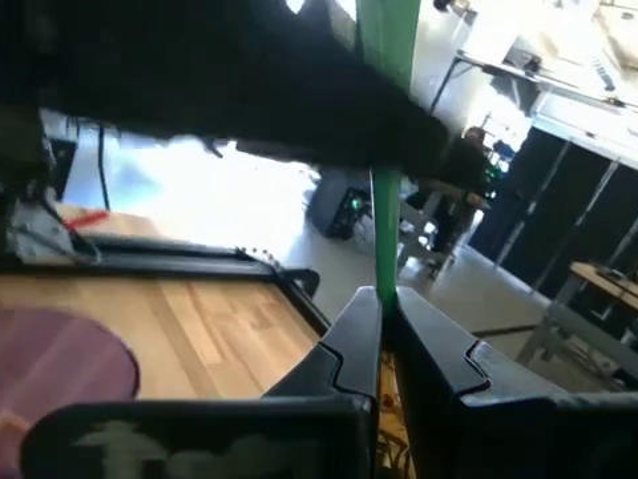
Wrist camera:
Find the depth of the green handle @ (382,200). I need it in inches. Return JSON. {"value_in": 3.9}
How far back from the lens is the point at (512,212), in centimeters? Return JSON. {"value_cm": 454.3}
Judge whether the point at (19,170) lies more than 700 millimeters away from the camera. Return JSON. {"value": false}
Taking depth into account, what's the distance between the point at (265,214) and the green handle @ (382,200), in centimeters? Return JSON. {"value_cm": 338.5}
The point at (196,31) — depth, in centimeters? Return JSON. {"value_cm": 7.4}
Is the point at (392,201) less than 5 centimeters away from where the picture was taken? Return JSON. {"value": false}
